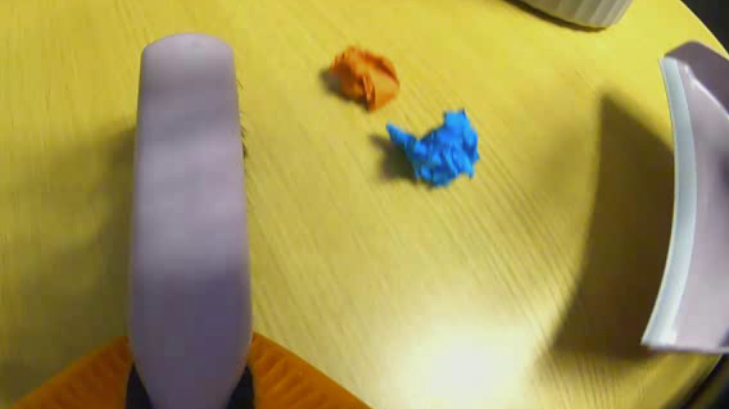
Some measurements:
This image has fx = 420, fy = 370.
Q1. Of the small pale-purple broom at (x=189, y=218) and the blue paper wad at (x=437, y=149), which one is farther from the camera?
A1. The blue paper wad

Q2. How far into the scene is the spot at (x=480, y=258), counting from the camera in metres?
A2. Around 0.178 metres

Q3. Can you tell how far the spot at (x=276, y=308) is from the camera in metres?
A3. Around 0.152 metres

Q4. depth from camera for the orange paper wad at (x=366, y=75)
Use metres.
A4. Around 0.192 metres

